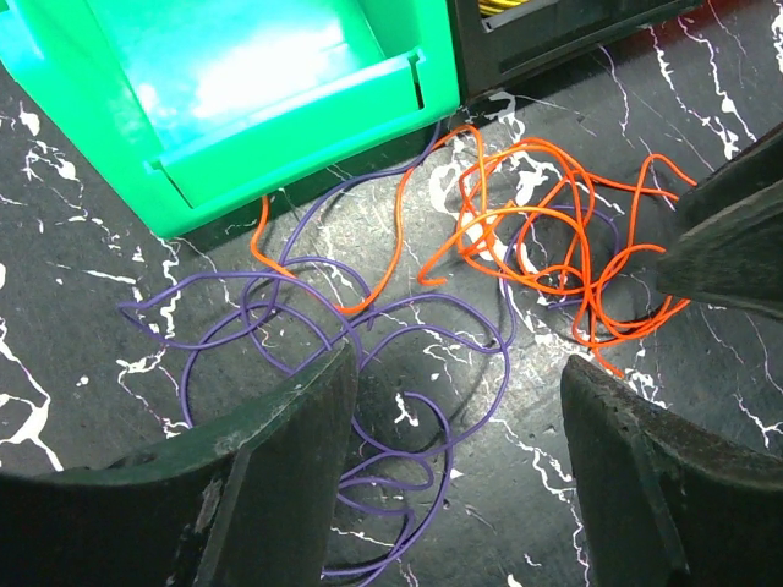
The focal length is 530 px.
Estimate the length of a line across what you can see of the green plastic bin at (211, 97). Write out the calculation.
True size ≈ 12.0 cm
Opposite edges: (50, 118), (439, 118)
Apparent size = 439 - 50 = 389 px
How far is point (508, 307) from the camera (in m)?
0.23
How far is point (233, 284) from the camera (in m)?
0.21
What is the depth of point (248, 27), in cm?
21.5
